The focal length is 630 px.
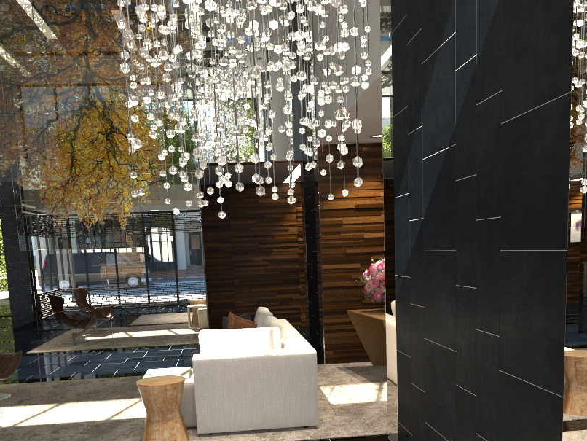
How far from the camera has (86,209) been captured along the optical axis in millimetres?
8274

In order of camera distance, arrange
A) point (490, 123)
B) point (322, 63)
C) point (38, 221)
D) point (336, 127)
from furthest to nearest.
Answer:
point (38, 221), point (322, 63), point (336, 127), point (490, 123)

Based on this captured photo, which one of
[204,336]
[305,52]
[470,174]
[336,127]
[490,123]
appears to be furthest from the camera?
[336,127]

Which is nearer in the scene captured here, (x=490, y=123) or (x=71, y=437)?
(x=490, y=123)

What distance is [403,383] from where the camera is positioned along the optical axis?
4.45 m

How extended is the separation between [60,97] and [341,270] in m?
4.14

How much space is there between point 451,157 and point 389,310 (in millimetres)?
1655

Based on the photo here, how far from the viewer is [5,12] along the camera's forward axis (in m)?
8.30

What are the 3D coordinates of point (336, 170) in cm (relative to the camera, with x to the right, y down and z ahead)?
(55, -61, 822)

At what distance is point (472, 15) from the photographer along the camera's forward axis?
3297mm

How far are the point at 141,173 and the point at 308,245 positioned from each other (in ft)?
8.29

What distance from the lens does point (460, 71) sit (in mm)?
3436

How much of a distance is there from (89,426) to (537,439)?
422 cm

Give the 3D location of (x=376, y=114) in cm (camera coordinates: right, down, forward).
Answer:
(82, -101, 655)

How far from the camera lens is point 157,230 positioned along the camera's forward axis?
9.27 meters

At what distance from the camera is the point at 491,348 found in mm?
2974

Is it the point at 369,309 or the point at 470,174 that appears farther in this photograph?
the point at 369,309

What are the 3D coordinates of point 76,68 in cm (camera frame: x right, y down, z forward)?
(-271, -184, 836)

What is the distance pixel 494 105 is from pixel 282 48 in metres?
0.99

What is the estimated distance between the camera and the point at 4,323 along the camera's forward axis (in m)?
15.6

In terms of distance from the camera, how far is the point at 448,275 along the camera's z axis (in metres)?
3.56

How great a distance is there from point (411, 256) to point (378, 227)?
3.97 m

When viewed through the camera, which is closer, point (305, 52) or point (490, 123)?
point (490, 123)
